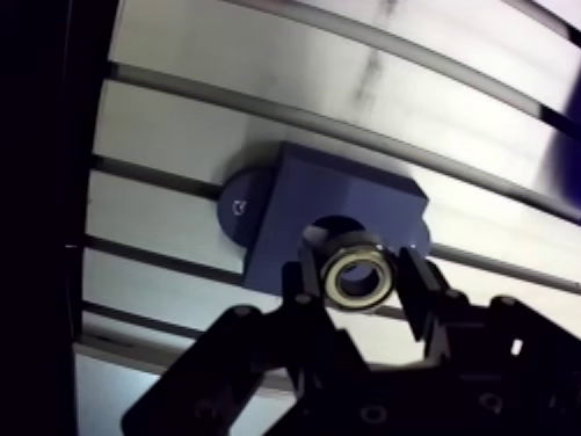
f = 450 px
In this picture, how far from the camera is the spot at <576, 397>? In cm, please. About 9.4 cm from the camera.
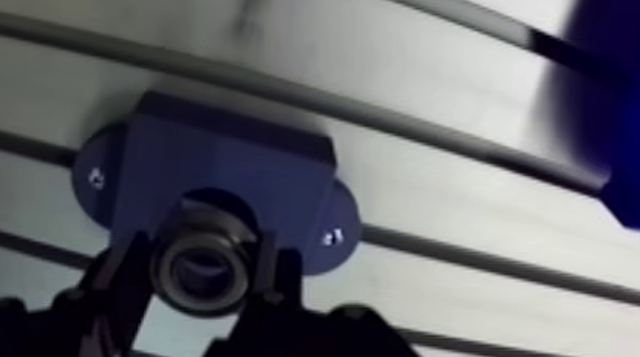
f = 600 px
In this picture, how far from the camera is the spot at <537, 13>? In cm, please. About 21.1 cm from the camera.
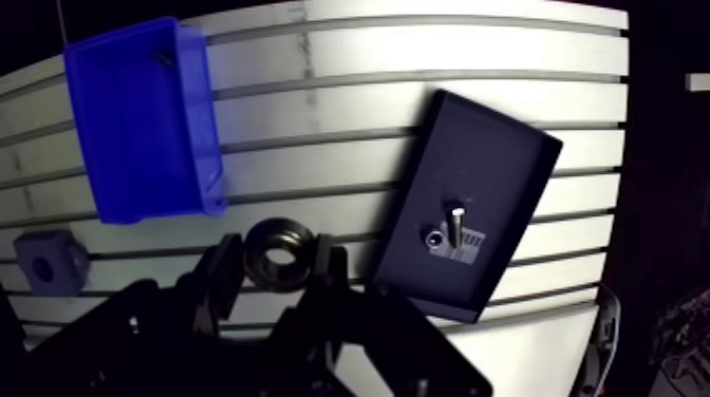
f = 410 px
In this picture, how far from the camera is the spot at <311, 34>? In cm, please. About 31.8 cm from the camera.
